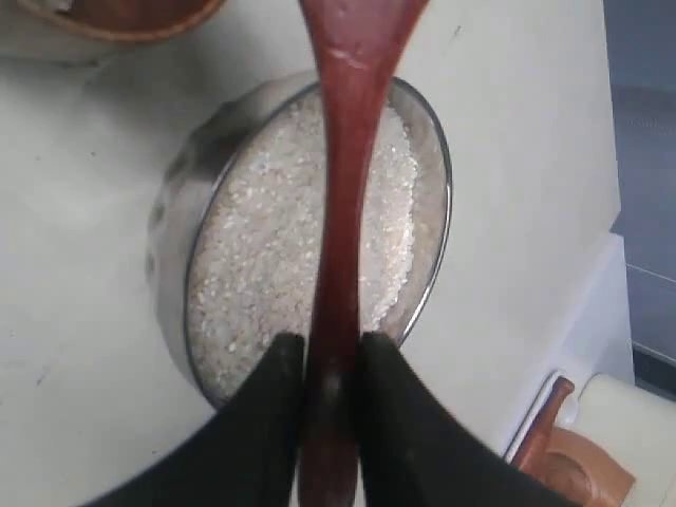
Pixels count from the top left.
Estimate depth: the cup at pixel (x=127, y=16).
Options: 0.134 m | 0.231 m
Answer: 0.134 m
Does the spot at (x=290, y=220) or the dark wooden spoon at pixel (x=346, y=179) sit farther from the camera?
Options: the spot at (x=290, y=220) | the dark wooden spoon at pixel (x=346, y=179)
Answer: the spot at (x=290, y=220)
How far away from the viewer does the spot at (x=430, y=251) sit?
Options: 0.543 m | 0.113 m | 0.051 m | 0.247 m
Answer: 0.247 m
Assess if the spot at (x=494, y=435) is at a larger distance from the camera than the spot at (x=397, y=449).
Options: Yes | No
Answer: Yes
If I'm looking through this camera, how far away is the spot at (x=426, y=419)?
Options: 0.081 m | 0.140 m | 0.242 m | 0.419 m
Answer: 0.081 m
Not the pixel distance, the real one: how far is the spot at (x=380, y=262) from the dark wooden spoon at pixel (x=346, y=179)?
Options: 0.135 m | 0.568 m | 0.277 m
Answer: 0.135 m
